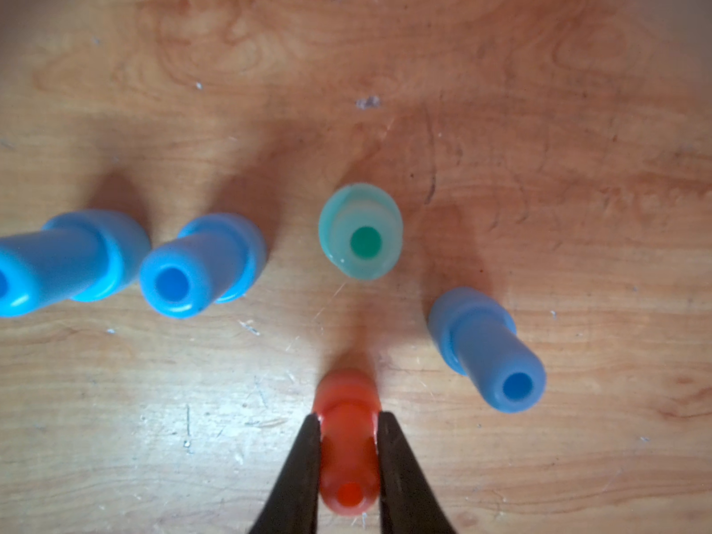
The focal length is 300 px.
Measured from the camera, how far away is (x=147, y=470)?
0.124 metres

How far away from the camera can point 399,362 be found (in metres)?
0.119

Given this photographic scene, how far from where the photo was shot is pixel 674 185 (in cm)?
11.0

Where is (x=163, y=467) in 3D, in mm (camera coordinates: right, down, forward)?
(-80, 77, 124)

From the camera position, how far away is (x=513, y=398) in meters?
0.081

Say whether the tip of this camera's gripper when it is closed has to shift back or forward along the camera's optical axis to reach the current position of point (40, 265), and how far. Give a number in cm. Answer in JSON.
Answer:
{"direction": "back", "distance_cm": 2.6}

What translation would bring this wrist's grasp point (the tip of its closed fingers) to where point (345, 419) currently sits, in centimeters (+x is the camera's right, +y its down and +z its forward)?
(-0.2, -0.6, -0.5)

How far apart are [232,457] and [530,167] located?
155 mm

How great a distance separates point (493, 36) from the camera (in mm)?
96

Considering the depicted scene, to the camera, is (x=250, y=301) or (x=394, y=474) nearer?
(x=394, y=474)

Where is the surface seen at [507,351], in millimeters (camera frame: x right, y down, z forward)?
(40, 21, 81)

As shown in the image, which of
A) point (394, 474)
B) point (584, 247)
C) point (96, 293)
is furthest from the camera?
point (584, 247)

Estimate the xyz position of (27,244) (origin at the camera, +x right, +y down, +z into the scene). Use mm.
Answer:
(-79, -5, 70)

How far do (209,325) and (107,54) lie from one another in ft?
0.289

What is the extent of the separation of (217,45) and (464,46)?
0.079 m

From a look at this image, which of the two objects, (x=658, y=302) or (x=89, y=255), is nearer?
(x=89, y=255)

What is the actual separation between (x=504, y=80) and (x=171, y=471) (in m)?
0.187

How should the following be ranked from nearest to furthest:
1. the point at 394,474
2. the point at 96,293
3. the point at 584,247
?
the point at 394,474 → the point at 96,293 → the point at 584,247

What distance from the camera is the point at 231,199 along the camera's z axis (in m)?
0.102

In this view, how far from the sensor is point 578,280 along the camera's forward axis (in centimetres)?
11.6

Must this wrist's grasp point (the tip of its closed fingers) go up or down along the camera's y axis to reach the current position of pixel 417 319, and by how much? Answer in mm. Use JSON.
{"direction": "up", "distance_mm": 30}

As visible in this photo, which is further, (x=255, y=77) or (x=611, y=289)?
(x=611, y=289)

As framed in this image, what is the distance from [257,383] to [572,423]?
132mm

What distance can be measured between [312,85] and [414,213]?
0.172 ft

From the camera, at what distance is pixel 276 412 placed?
0.397 ft

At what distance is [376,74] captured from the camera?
96mm

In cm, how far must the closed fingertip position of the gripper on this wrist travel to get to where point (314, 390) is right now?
2.8
